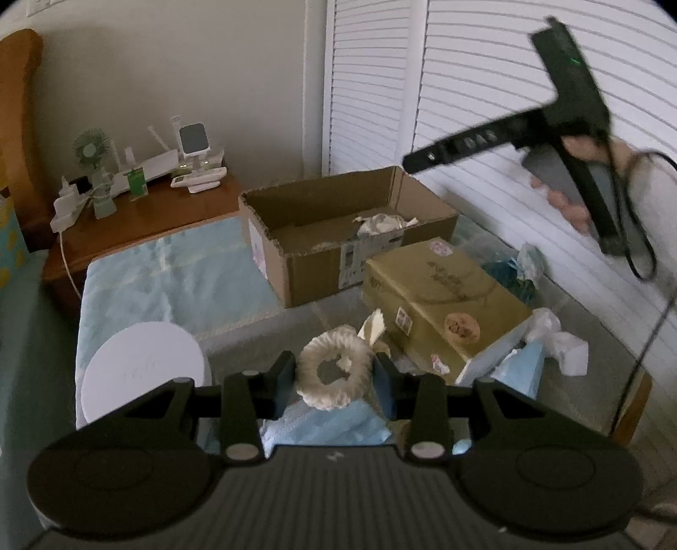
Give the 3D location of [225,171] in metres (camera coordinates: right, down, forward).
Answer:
(-0.254, -0.263, 0.670)

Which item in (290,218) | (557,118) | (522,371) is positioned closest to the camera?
(557,118)

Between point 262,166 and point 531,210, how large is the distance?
0.83 meters

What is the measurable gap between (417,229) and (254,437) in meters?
0.30

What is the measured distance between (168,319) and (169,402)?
24.3 cm

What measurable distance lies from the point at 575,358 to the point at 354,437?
22.4 centimetres

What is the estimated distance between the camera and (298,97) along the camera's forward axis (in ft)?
2.84

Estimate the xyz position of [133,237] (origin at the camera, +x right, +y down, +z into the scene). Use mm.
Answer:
(-388, -90, 512)

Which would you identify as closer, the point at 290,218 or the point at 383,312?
the point at 383,312

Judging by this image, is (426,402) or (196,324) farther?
(196,324)

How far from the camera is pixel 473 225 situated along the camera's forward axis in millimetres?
447

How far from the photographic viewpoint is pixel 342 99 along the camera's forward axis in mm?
791

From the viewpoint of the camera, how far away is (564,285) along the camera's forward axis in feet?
1.18

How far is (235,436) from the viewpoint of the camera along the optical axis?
65 mm

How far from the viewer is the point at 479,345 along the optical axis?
0.21 metres

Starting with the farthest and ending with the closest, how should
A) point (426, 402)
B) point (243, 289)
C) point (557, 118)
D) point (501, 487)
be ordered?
point (243, 289)
point (557, 118)
point (426, 402)
point (501, 487)

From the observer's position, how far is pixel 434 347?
0.755 feet

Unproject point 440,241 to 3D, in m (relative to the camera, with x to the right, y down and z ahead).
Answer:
(0.107, -0.043, 0.307)

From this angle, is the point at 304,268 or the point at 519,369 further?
the point at 304,268

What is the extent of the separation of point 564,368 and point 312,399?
262 millimetres

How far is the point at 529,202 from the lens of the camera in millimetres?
379

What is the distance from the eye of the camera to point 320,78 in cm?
83.1

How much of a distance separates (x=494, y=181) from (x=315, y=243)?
0.964 feet
